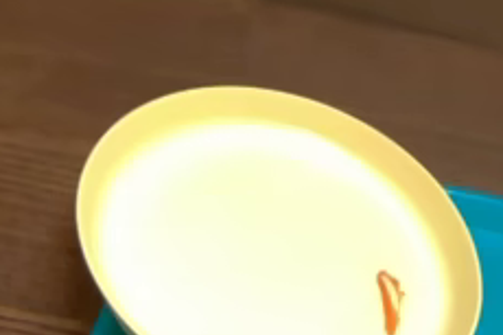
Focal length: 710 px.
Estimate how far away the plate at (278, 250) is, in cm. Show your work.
Actual size ≈ 17.7 cm
Opposite edges: (84, 250), (473, 250)
Size in the image = 473 - 84 = 389 px
Distance = focal length · actual size / size in the image = 710 · 17.7 / 389 = 32.3 cm
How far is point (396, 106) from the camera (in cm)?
49.4
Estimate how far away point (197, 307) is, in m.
0.298
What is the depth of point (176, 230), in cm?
32.4
